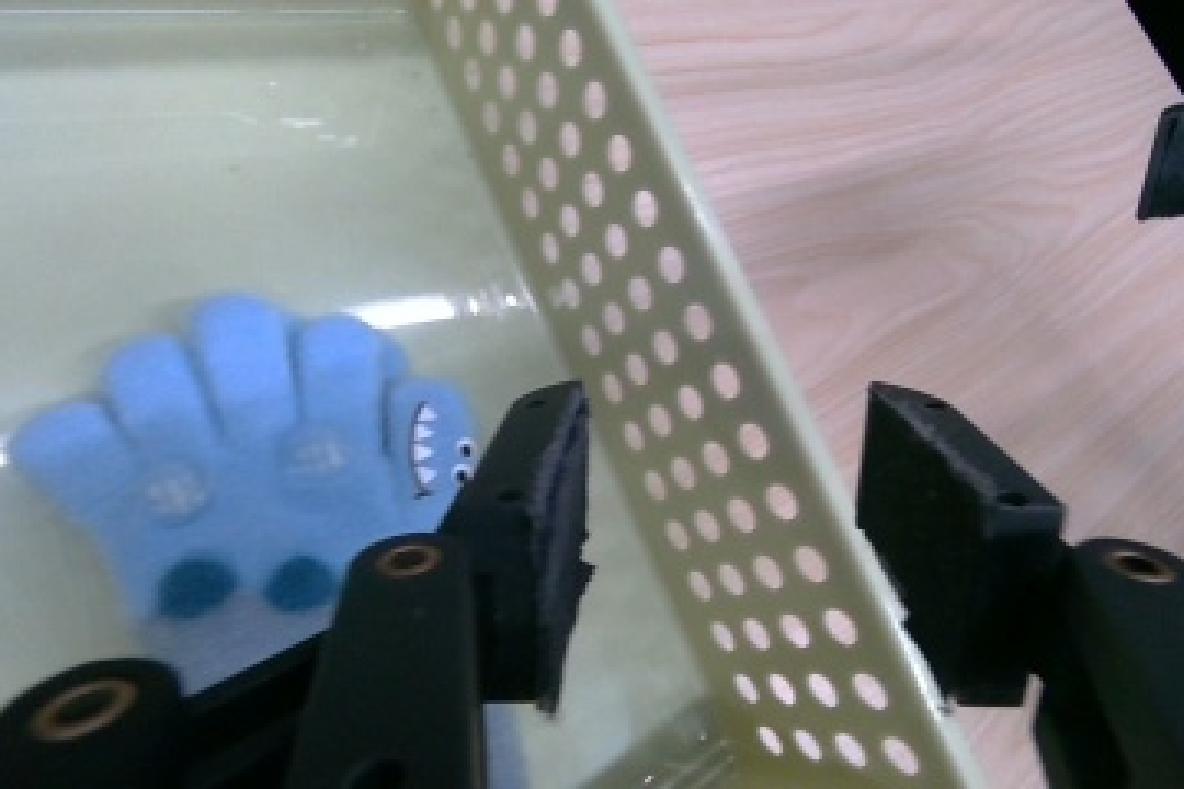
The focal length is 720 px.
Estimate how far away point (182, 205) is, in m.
0.188
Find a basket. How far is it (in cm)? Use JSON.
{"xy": [396, 162], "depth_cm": 21.8}
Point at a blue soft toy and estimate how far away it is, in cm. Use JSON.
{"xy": [264, 452], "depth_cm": 16.1}
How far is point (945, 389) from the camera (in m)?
0.301
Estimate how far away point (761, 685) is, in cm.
18.8
